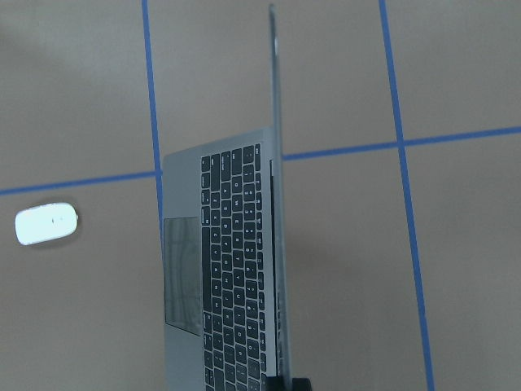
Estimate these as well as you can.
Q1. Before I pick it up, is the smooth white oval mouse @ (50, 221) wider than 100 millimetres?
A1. No

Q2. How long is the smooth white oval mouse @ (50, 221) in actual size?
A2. 10.8 centimetres

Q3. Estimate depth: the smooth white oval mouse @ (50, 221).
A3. 61.3 centimetres

